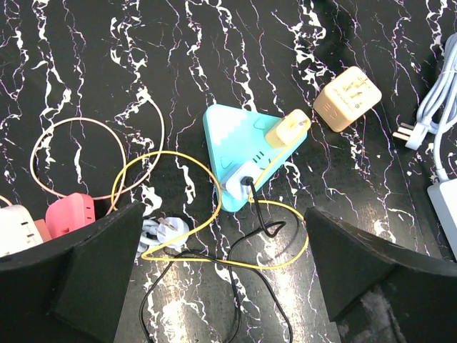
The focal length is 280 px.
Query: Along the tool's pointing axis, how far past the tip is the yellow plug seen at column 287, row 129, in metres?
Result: around 0.159 metres
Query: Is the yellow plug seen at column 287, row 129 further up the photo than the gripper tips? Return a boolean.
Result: true
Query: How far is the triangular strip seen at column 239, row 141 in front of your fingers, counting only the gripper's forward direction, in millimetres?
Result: around 173 millimetres
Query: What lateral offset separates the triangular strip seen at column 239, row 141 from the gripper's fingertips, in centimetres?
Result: 1.3 centimetres right
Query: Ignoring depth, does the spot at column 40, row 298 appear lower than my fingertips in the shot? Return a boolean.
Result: true
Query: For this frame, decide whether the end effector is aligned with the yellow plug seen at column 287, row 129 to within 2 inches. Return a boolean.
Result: false
